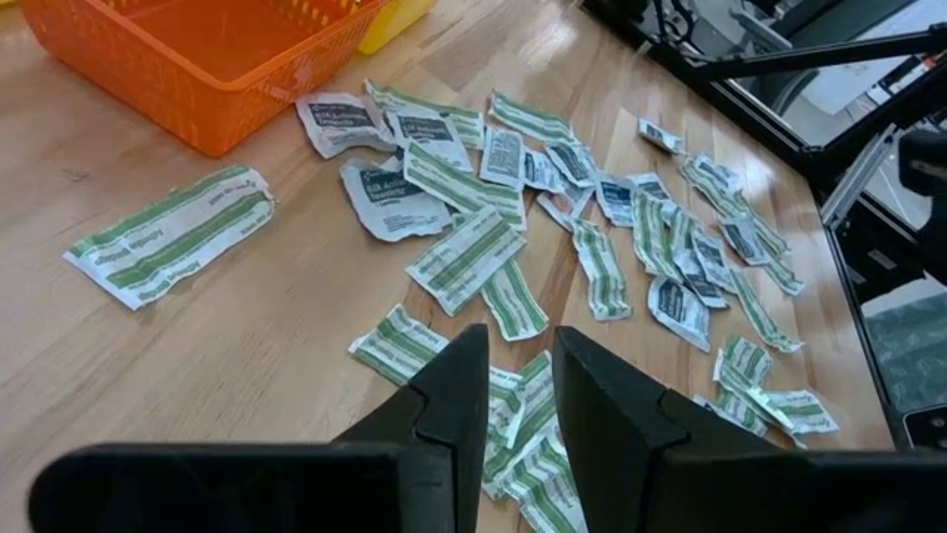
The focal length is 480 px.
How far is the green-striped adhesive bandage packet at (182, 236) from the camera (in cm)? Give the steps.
True size ≈ 8.1 cm
Edges: (97, 281), (268, 191)
Size in the image = √((268 − 97)² + (281 − 191)²) = 193 px
Distance from the camera = focal length × true size / size in the image = 480 × 8.1 / 193 = 20.1 cm
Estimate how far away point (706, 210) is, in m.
0.473
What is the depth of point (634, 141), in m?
0.483
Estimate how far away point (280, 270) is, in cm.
22.0
